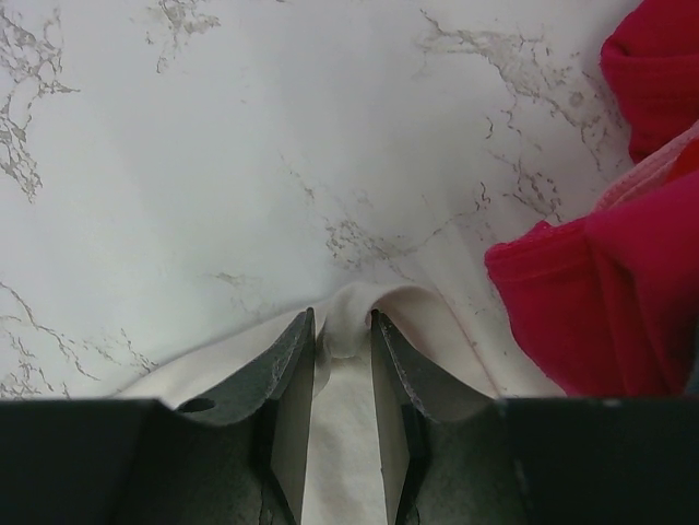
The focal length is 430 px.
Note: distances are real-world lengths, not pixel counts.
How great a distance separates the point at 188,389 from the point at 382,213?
11.1 centimetres

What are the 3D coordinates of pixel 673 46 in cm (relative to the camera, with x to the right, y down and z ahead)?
(8.8, -5.9, 11.5)

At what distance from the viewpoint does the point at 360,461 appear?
0.550 ft

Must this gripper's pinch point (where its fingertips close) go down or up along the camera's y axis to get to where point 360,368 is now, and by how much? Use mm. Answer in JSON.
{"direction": "down", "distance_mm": 19}

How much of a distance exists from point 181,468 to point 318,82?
147 mm

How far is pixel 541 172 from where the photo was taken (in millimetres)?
143

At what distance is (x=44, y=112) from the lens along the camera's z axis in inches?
7.52

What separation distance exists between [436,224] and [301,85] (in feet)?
0.238

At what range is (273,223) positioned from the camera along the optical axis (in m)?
0.168

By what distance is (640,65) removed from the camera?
0.116 m

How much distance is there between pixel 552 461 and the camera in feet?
0.103

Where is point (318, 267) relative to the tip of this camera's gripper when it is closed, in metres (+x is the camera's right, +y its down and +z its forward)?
(-0.009, -0.019, 0.016)

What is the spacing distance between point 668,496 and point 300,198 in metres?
0.147

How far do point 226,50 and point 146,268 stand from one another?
96mm

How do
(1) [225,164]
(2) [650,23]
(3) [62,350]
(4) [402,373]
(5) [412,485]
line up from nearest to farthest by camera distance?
(5) [412,485] < (4) [402,373] < (2) [650,23] < (1) [225,164] < (3) [62,350]

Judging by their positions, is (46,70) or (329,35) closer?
(329,35)

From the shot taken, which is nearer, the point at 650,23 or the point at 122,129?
the point at 650,23

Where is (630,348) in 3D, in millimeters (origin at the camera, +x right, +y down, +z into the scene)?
(60, 18, 89)

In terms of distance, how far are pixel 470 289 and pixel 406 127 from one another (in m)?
0.062

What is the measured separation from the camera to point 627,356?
90 mm

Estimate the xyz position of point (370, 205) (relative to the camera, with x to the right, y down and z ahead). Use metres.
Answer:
(0.009, -0.022, 0.158)

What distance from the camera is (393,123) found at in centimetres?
15.3

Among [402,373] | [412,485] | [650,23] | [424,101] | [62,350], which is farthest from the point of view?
[62,350]

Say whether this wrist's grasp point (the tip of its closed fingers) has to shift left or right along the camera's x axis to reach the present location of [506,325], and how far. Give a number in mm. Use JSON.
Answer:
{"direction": "right", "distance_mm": 58}

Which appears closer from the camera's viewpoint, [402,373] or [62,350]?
[402,373]

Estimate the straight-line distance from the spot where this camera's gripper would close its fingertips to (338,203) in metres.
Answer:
0.045

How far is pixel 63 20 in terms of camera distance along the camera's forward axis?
184mm
